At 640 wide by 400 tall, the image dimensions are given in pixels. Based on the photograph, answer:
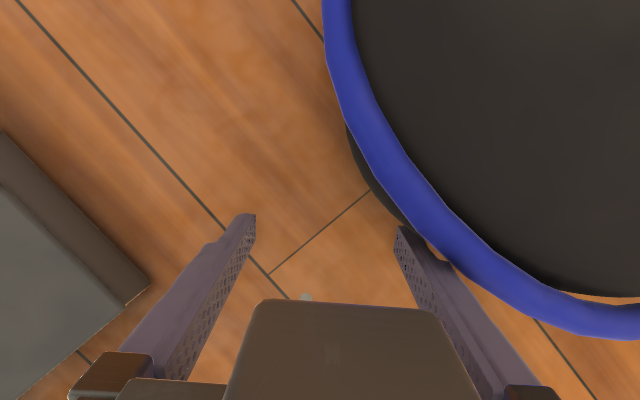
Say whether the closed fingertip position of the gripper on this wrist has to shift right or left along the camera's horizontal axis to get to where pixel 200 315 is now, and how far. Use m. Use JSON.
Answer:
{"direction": "left", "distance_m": 0.040}

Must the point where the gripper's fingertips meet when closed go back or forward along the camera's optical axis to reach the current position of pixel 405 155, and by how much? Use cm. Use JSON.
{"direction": "back", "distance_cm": 5.3}

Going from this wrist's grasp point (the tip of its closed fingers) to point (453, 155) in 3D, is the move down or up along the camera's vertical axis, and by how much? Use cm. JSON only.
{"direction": "up", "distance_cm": 3.6}

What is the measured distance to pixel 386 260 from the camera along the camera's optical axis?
0.730ft

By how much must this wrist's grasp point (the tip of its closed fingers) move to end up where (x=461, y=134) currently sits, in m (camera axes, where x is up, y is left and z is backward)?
(0.043, -0.050, 0.059)

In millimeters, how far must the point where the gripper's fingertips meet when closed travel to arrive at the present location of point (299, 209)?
50

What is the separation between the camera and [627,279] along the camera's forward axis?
0.128 meters

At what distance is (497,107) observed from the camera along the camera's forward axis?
10.3cm

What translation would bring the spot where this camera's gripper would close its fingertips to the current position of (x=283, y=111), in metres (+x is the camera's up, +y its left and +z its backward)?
(0.082, 0.029, -0.037)

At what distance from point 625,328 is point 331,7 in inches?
7.47

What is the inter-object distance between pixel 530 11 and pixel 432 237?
0.271ft

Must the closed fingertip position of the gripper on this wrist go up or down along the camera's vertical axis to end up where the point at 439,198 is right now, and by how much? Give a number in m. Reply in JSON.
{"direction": "up", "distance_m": 0.019}

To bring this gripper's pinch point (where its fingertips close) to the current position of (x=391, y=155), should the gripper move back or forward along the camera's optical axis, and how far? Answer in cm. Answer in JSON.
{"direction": "back", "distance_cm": 5.5}

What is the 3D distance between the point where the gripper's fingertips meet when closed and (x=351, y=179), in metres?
0.061

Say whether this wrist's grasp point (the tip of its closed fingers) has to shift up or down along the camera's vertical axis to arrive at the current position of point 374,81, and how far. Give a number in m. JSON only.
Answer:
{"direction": "up", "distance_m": 0.066}

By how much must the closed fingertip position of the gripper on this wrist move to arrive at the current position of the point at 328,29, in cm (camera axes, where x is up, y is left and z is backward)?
(9.1, 0.0, 4.6)

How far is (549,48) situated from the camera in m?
0.095

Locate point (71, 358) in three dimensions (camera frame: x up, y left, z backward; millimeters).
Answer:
(-116, 182, -211)

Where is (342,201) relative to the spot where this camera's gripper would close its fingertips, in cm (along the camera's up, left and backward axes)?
(1.8, -1.3, -4.7)

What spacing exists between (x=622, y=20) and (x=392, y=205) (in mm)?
97
